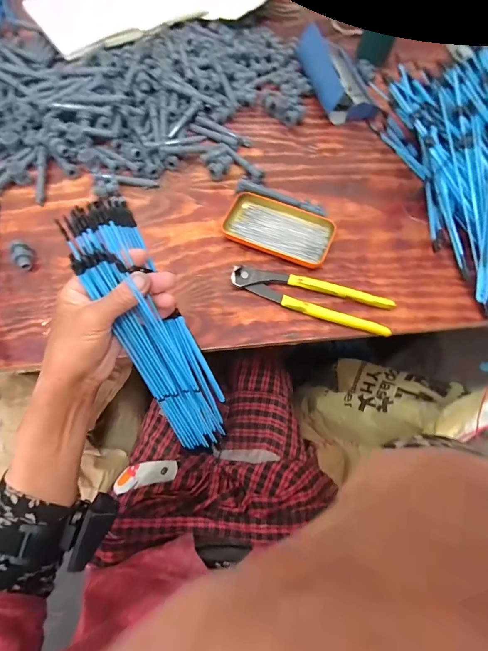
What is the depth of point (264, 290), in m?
0.403
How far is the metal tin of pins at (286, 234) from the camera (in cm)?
44.0
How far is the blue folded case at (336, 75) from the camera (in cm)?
53.7
